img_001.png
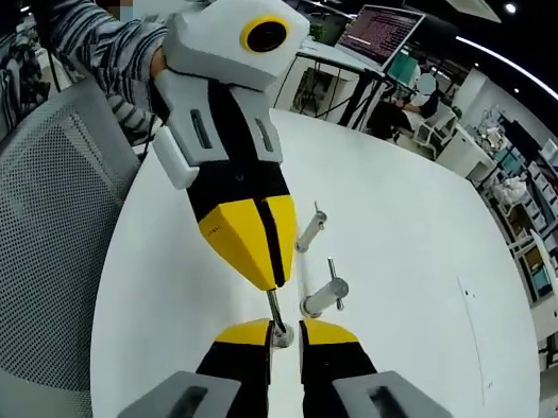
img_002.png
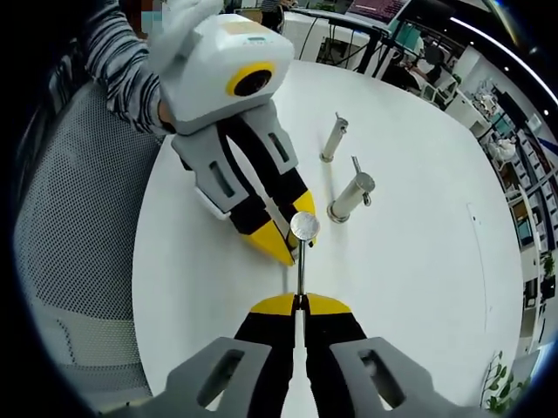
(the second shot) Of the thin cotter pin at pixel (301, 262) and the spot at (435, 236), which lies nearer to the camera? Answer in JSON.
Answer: {"result": "thin cotter pin at pixel (301, 262)"}
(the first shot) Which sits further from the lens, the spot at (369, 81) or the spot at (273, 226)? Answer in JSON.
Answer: {"result": "spot at (369, 81)"}
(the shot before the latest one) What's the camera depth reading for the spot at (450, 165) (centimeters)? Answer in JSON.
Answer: {"result_cm": 262}
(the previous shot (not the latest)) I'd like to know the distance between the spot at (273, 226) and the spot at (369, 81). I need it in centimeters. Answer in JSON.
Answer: {"result_cm": 78}
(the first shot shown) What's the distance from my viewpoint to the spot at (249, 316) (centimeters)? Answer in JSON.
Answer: {"result_cm": 20}
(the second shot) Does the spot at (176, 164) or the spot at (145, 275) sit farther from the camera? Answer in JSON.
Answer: {"result": "spot at (176, 164)"}
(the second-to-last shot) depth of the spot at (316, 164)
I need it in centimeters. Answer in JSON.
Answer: {"result_cm": 40}
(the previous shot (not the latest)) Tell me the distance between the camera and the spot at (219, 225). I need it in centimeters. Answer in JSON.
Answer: {"result_cm": 10}
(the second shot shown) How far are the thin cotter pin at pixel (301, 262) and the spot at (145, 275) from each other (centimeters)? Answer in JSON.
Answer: {"result_cm": 16}
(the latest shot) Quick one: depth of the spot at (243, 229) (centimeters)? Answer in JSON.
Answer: {"result_cm": 12}
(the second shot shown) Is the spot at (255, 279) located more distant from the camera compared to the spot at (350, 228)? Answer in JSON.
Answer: {"result": false}
